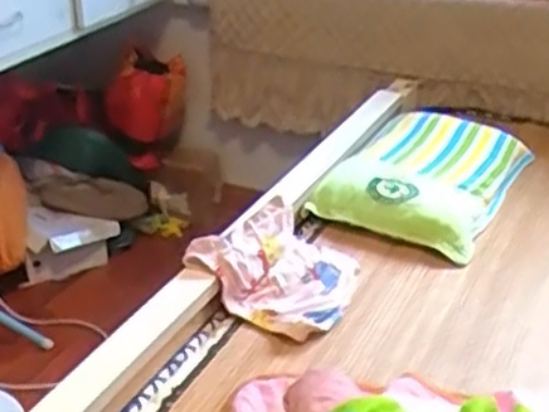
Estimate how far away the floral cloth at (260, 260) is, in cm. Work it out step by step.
Opposite edges: (211, 236), (326, 331)
Actual size ≈ 21.2 cm
Size in pixels = √((326 - 211)² + (331 - 236)²) = 149 px
Focal length ≈ 810 px
Depth = focal length · actual size / size in pixels = 810 · 21.2 / 149 = 115.2 cm
